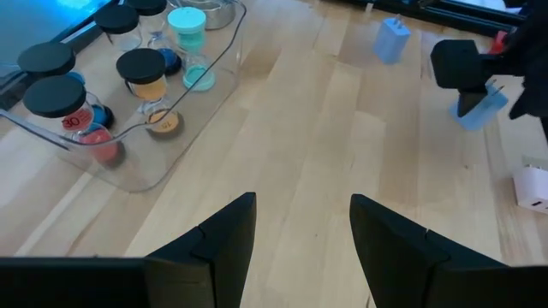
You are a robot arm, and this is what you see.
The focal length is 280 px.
Distance the end effector must still advance to come level with the pale lavender-blue block @ (395, 33)? Use centimetres. A rough figure will do. Return JSON.

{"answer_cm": 37}

Does the pale lavender-blue block @ (395, 33) lie left or right of the jaws? Return JSON.

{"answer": "right"}

How far above or below the gripper's pointing line does the pale lavender-blue block @ (395, 33) sit in the in-hand camera? Use centimetres. A rough figure will do. Return JSON. Count up as positive.

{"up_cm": 9}

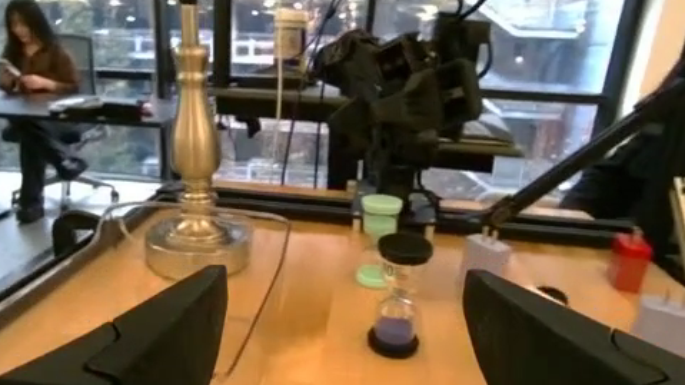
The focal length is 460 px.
Distance the end effector must still advance to come level with the small hourglass @ (405, 249)? Use centimetres. A rough figure will do. Return JSON.

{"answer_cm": 25}

Does the small hourglass @ (405, 249) lie left or right of the jaws? Return JSON.

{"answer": "right"}

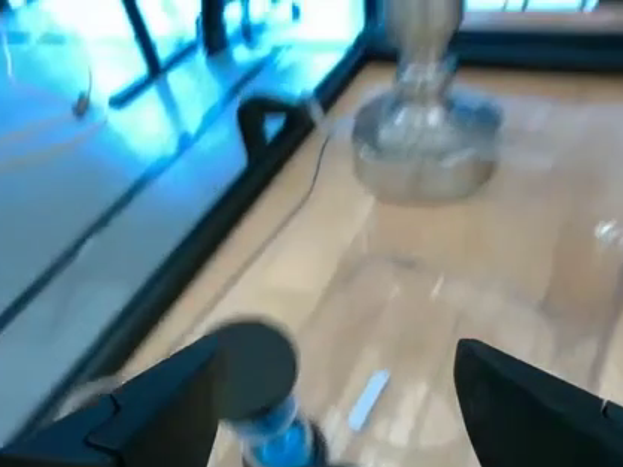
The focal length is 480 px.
Distance the end effector must still advance to come level with the blue sand timer @ (245, 378)? Use centimetres. A rough figure will do. Return JSON.

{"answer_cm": 6}

Does the blue sand timer @ (245, 378) lie left or right of the jaws? Return JSON.

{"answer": "left"}

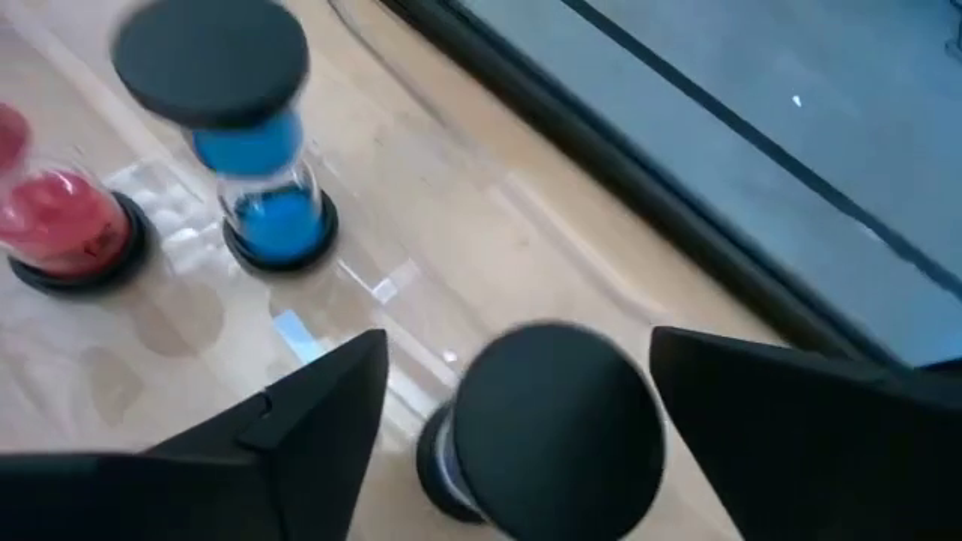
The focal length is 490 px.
Distance the end effector must still advance to come level with the small hourglass timer @ (212, 53)? Use centimetres. A rough figure will do. Return JSON.

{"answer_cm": 4}

Does the small hourglass timer @ (212, 53) lie left or right of the jaws? Return JSON.

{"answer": "left"}

